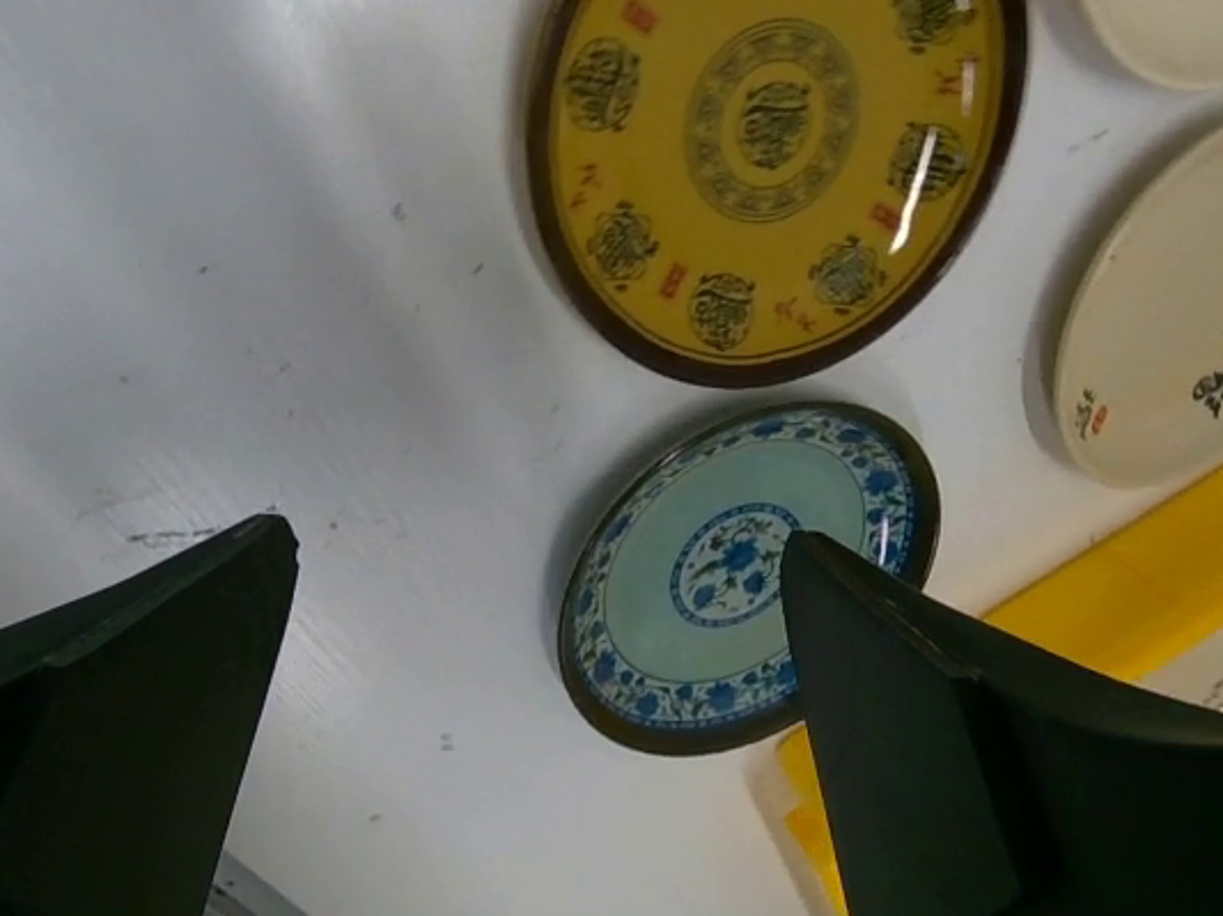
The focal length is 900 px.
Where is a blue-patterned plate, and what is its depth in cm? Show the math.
Location: (673, 643)
Opposite edges: (600, 727), (883, 418)
Size in pixels = sqrt((883 - 600)^2 + (727 - 418)^2) = 419 px
Physical size ≈ 14.7 cm
Distance = focal length * physical size / size in pixels = 900 * 14.7 / 419 = 31.6 cm
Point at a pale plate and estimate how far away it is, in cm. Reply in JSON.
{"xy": [1178, 352], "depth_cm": 35.8}
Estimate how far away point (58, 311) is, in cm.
21.4
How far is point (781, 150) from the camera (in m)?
0.26
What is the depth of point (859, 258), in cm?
27.9
